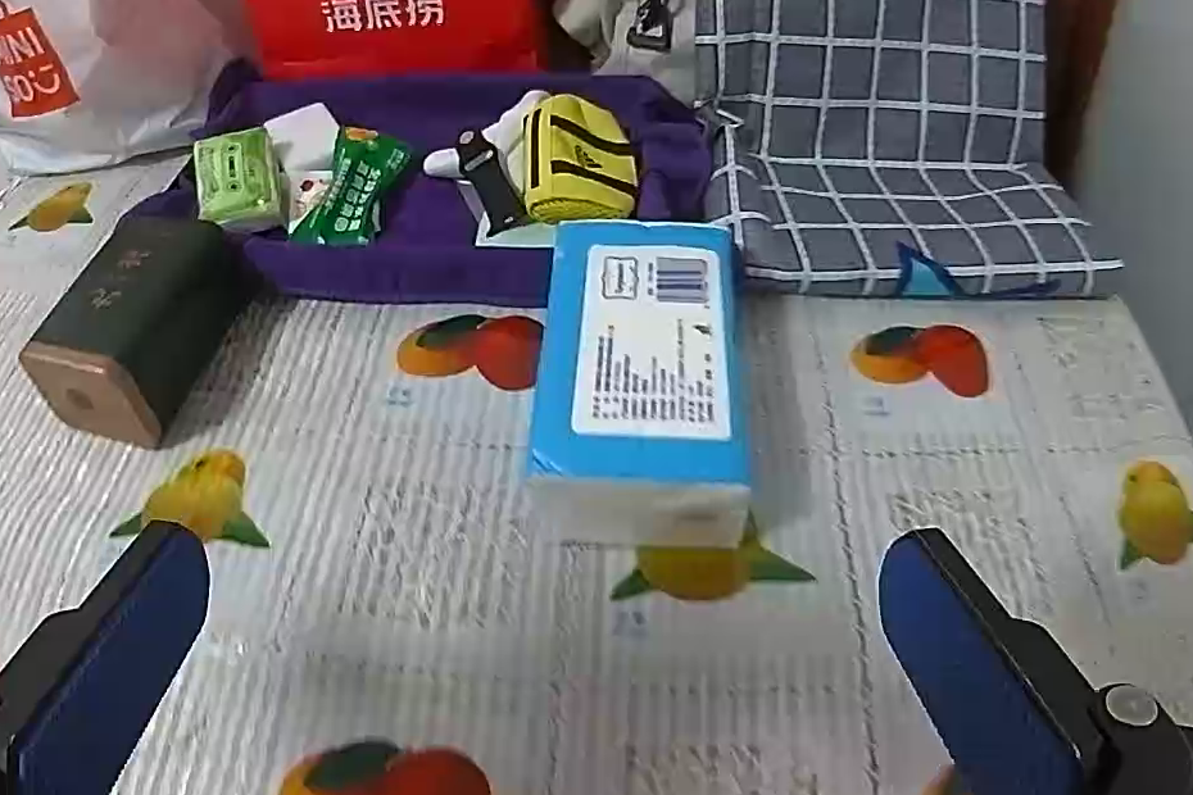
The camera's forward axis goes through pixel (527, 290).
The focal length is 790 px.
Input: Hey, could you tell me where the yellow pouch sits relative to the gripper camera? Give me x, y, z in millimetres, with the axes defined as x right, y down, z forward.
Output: [19, -95, 485]
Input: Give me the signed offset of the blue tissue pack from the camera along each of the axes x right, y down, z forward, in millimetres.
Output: [37, 56, 307]
